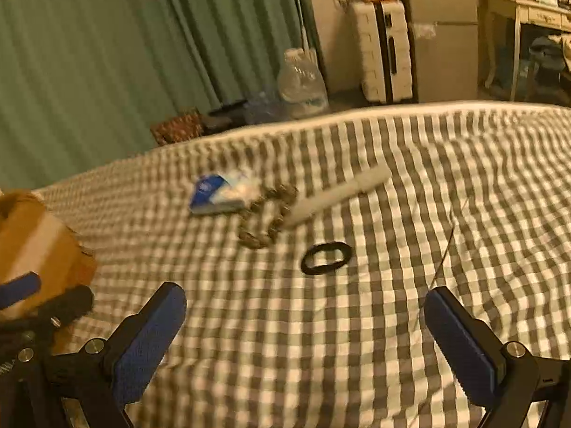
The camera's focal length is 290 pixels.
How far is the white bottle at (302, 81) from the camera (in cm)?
145.0
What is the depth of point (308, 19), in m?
1.556
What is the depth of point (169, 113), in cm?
161.0
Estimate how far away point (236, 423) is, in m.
0.162
